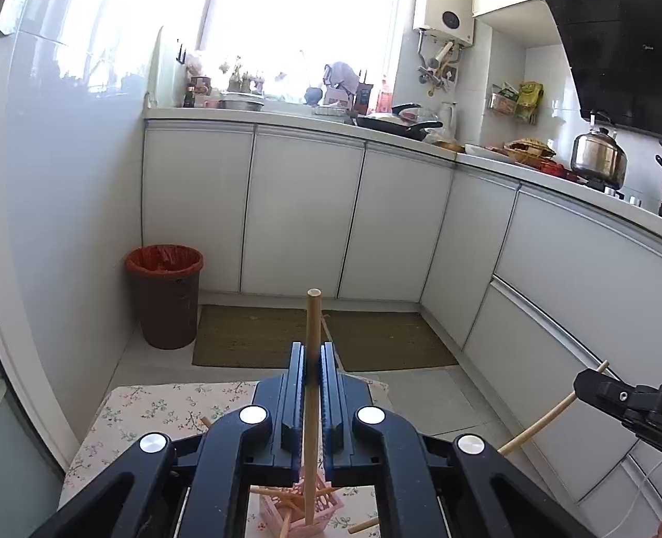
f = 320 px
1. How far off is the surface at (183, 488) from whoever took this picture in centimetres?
Looks like 6 centimetres.
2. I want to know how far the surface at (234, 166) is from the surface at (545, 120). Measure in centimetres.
152 centimetres or so.
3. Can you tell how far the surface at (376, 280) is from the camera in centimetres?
Close to 137 centimetres.
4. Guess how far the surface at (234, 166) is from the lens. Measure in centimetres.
Roughly 104 centimetres.
